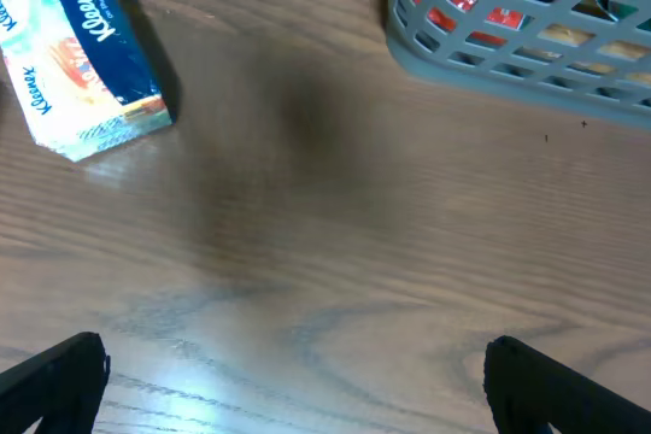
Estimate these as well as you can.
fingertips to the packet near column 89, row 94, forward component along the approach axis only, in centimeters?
roughly 15.8 centimeters
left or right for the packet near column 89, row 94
left
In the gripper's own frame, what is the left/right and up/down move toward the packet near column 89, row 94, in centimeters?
11.6 centimeters left; 3.8 centimeters up
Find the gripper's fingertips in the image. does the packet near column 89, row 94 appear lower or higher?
higher
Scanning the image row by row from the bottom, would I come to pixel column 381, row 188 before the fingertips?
no
